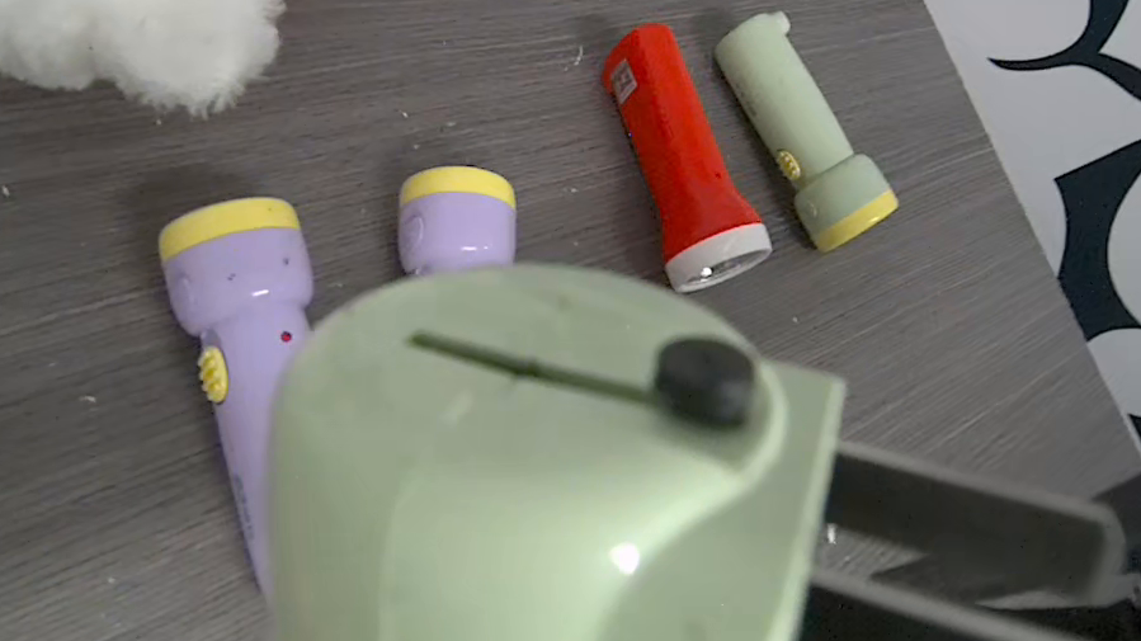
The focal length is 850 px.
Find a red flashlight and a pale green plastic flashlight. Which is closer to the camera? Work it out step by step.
Red flashlight: pixel (718, 243), depth ~ 38.1 cm
Pale green plastic flashlight: pixel (845, 201), depth ~ 44.1 cm
Compare the depths: 38.1 < 44.1
Closer to the camera: red flashlight
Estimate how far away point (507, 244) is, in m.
0.325
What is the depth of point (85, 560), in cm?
26.0
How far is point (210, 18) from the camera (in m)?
0.255
